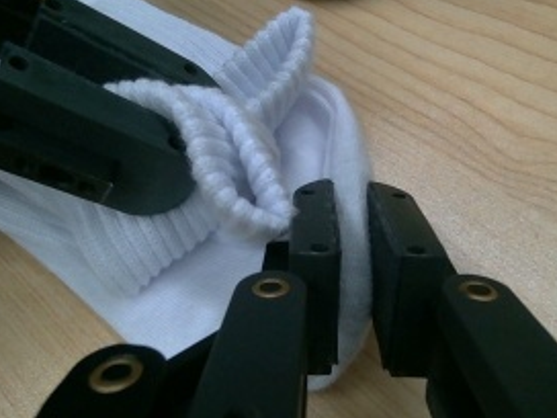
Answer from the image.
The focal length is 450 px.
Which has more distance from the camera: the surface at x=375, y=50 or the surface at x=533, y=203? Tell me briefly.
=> It would be the surface at x=375, y=50.
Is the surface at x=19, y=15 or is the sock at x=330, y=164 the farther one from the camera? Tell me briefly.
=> The sock at x=330, y=164, by depth.
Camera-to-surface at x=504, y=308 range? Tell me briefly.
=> That's 6.4 centimeters.
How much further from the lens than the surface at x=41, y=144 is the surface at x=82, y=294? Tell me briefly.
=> Looks like 3.1 centimeters.
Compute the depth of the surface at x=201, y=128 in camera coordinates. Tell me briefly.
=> 9.2 centimeters, roughly.
